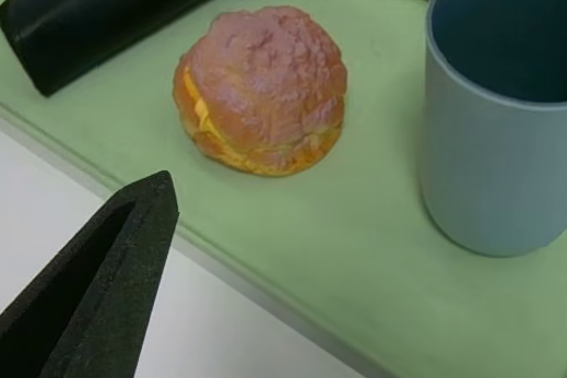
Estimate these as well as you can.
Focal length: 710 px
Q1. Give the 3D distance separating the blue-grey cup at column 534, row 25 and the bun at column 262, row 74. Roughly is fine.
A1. 11cm.

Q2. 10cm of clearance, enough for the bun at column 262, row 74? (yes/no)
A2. Yes.

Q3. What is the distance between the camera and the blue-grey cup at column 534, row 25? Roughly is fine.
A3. 27cm.

